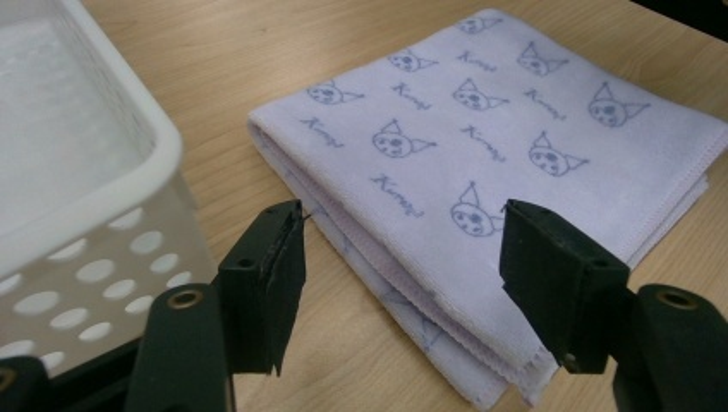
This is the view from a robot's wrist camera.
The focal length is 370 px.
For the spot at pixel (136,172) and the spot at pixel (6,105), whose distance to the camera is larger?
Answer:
The spot at pixel (6,105)
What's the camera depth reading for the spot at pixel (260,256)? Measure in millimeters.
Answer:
73mm
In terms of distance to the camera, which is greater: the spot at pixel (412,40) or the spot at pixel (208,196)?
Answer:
The spot at pixel (412,40)
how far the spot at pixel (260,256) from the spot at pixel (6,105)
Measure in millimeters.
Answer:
246mm
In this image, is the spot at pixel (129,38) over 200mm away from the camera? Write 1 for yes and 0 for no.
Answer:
1
